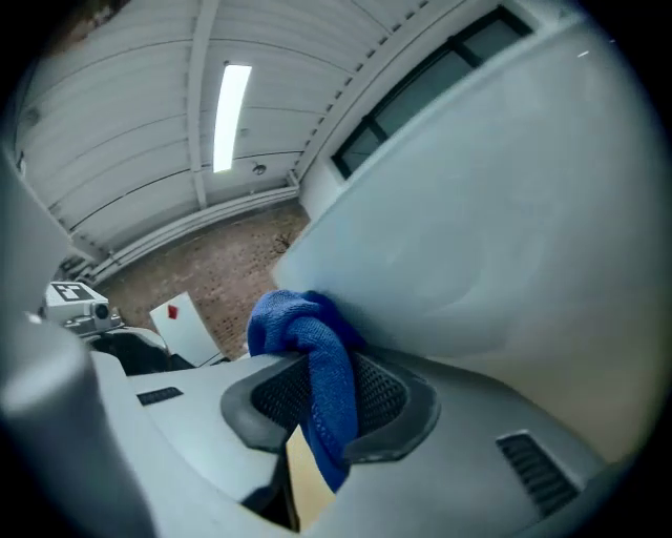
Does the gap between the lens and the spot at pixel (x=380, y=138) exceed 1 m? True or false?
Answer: True
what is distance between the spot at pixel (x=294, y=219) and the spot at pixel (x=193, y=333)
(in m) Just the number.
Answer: 2.69
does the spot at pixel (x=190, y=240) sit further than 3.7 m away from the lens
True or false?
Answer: False
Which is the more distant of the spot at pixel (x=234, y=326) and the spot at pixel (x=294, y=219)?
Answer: spot at pixel (x=294, y=219)
